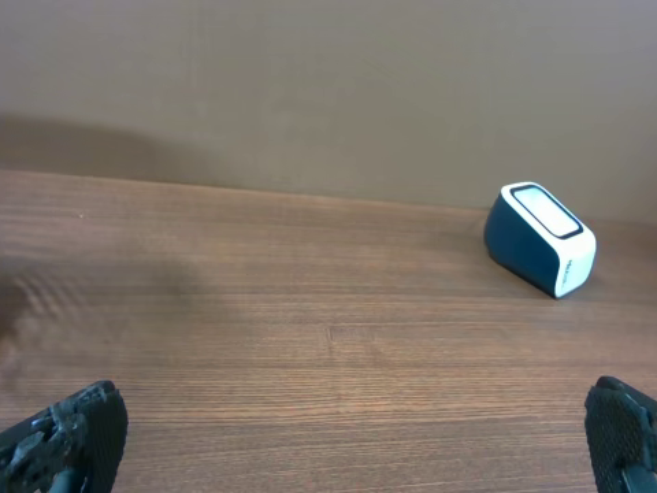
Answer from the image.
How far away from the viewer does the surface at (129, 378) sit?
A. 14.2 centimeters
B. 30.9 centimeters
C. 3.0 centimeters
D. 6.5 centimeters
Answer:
B
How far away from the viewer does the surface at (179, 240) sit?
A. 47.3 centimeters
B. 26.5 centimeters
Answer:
A
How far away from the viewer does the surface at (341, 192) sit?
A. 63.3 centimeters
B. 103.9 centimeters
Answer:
A
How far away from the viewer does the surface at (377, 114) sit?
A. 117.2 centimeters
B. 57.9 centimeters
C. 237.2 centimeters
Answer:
B
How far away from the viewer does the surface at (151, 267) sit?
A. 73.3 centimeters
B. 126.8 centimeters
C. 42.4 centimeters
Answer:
C
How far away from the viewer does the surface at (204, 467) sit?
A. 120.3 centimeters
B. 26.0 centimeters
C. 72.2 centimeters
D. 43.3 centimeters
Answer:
B
